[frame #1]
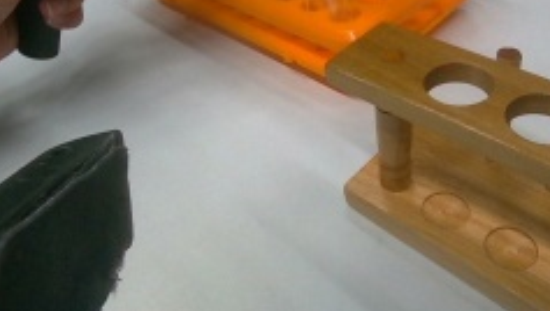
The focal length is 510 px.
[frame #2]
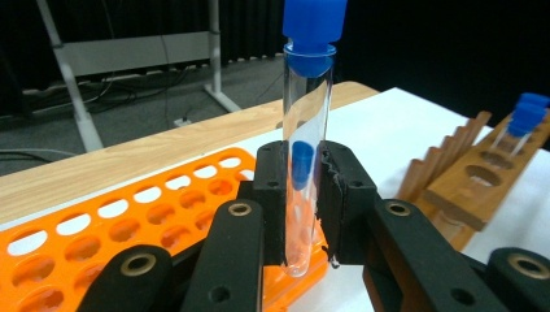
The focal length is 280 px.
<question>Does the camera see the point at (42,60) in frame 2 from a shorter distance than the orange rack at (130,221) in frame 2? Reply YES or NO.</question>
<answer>NO.</answer>
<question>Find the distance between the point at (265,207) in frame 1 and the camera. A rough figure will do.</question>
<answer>Roughly 0.25 m.</answer>
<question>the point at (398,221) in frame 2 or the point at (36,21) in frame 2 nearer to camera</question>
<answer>The point at (398,221) in frame 2, it seems.</answer>
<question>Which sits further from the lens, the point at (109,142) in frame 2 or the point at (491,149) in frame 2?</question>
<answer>The point at (109,142) in frame 2 is farther.</answer>
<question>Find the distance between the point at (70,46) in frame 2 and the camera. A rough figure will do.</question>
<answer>Estimated at 1.27 m.</answer>
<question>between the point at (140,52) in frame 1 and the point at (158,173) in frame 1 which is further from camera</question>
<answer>Probably the point at (140,52) in frame 1.</answer>
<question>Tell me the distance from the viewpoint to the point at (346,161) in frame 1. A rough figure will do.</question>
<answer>0.26 m.</answer>
